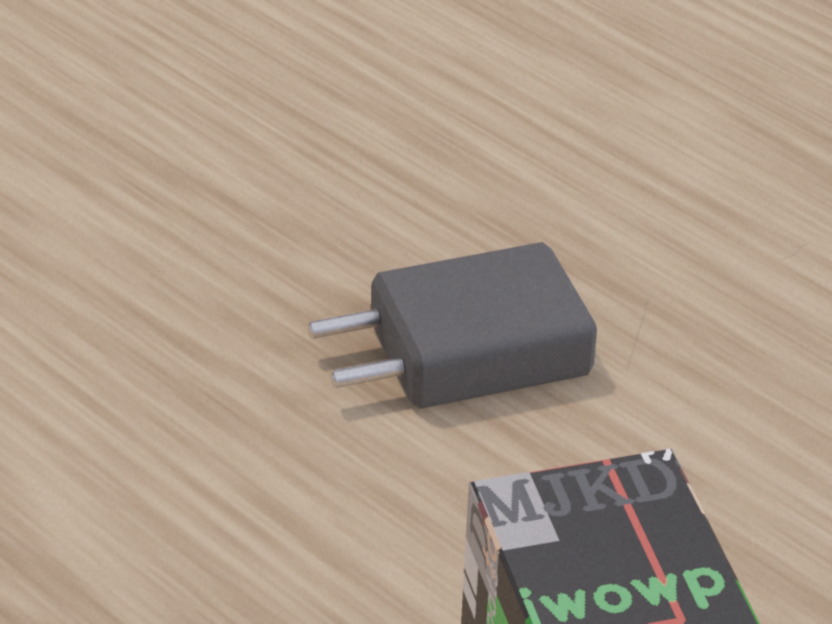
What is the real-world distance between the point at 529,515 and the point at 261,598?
0.384 ft

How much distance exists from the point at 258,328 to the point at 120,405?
4.4 cm

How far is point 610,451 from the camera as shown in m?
0.630

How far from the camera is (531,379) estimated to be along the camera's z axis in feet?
2.109

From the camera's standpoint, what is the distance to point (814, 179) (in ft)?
2.349

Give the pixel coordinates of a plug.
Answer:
[472,326]

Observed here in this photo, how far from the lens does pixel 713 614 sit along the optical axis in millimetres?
472

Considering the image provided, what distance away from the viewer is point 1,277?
2.212 ft

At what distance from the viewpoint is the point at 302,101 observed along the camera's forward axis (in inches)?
29.03

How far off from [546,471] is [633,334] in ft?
0.555

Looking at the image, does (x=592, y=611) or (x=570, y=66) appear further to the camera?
(x=570, y=66)

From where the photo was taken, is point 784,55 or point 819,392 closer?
point 819,392

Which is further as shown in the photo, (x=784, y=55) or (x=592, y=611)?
(x=784, y=55)

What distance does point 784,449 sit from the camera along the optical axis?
63.3 cm

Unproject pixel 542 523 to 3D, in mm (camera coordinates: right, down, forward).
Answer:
(23, 39, 489)

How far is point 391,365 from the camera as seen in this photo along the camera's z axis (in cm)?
63.6

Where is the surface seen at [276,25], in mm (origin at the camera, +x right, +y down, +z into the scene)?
(-40, -83, 766)

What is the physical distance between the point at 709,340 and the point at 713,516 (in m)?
0.063
